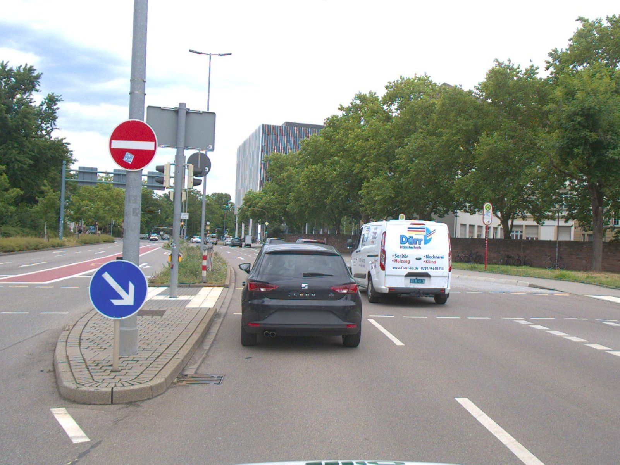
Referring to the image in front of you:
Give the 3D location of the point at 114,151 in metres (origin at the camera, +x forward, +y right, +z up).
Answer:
(7.48, -2.33, 0.92)

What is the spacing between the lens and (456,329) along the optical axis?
1141 cm

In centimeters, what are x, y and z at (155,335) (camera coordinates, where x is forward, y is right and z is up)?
(943, -231, -147)

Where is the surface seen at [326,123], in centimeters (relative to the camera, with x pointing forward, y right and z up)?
(7916, 205, 1311)

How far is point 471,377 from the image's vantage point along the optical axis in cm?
729

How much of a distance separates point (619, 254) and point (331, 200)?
98.3 ft

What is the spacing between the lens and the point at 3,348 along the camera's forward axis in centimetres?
902

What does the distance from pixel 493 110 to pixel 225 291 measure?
40.6 meters

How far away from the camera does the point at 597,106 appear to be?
91.8 ft

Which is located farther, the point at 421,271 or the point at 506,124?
the point at 506,124

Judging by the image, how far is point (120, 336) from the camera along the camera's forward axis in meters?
9.34

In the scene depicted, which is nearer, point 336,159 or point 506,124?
point 506,124

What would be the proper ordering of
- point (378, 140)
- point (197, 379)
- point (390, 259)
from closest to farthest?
point (197, 379)
point (390, 259)
point (378, 140)

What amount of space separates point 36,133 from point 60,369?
6724cm

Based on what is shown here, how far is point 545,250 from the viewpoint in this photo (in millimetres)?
52300

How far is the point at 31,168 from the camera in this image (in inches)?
2827

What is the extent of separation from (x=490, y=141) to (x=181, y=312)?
4057 cm

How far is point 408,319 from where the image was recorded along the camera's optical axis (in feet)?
41.8

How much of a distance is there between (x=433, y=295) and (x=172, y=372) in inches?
339

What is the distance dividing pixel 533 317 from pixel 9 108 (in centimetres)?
6850

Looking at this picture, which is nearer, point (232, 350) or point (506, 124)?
point (232, 350)

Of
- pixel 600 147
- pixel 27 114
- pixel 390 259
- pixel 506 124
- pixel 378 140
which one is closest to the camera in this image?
pixel 390 259

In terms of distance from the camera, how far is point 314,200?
7373cm
